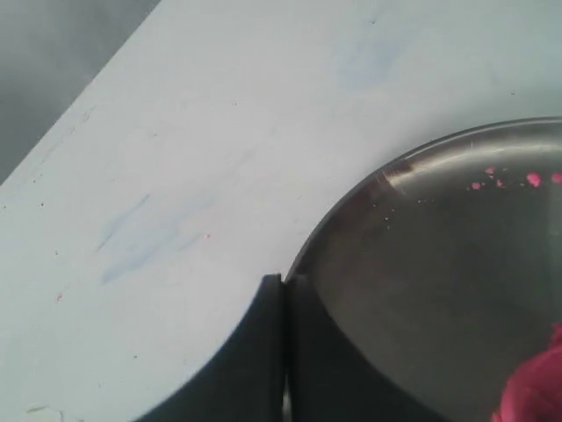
Point (219, 331) is it farther from camera than point (14, 338)?
1: No 2: Yes
=> 1
Point (237, 112) is it farther from camera than point (536, 40)?
1: No 2: Yes
=> 2
Point (500, 163) is it farther from camera than point (266, 171)?
1: Yes 2: No
=> 2
How far apart are point (219, 331) and point (265, 55) in real space, point to point?
1: 6.7 cm 2: 44.5 cm 3: 12.6 cm 4: 23.7 cm
=> 4
Point (266, 171) and point (500, 163): distance?
1: 2.7 cm 2: 14.9 cm 3: 4.8 cm 4: 8.5 cm
=> 2
